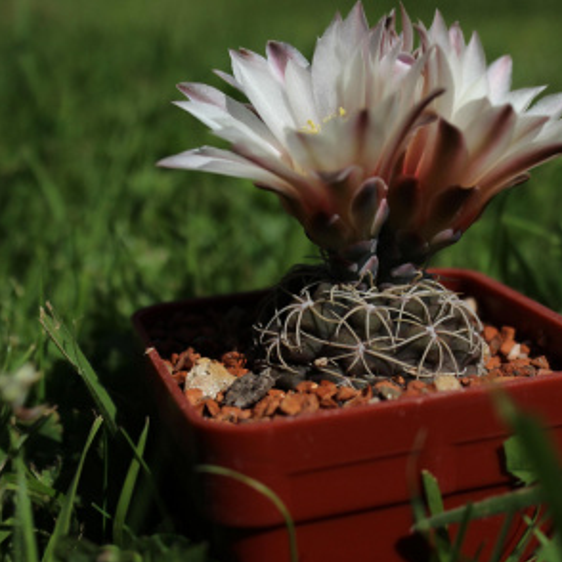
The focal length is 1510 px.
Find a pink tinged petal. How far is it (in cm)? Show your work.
Position in the image: (236, 125)
Endpoints: (176, 104), (281, 153)
Size in pixels = √((281 − 176)² + (153 − 104)²) = 116 px
Real size ≈ 1.8 cm
Distance from the camera = focal length × real size ÷ size in pixels = 1510 × 1.8 ÷ 116 = 23.4 cm
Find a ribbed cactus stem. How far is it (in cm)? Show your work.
Position in the image: (369, 329)
Endpoints: (262, 322), (482, 339)
Size in pixels = √((482 − 262)² + (339 − 322)²) = 221 px
Real size ≈ 3.4 cm
Distance from the camera = focal length × real size ÷ size in pixels = 1510 × 3.4 ÷ 221 = 23.2 cm
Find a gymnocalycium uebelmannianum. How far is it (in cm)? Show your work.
Position in the image: (377, 182)
Endpoints: (350, 373), (404, 10)
Size in pixels = √((404 − 350)² + (373 − 10)²) = 367 px
Real size ≈ 5.7 cm
Distance from the camera = focal length × real size ÷ size in pixels = 1510 × 5.7 ÷ 367 = 23.5 cm
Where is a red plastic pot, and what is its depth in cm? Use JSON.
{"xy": [387, 446], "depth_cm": 21.4}
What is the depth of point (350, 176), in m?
0.224
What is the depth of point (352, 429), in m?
0.211
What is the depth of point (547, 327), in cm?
25.2
